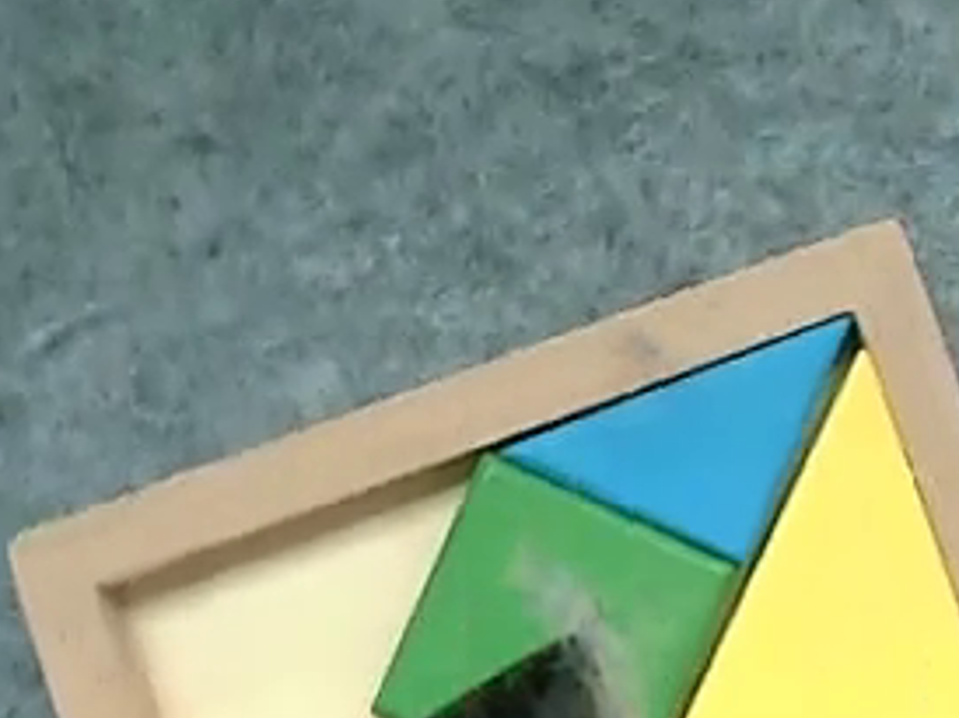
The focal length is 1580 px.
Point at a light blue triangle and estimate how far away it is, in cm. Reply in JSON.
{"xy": [694, 457], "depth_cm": 20.1}
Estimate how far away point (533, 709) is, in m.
0.12
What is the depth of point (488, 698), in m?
0.12
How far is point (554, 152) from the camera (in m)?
0.21
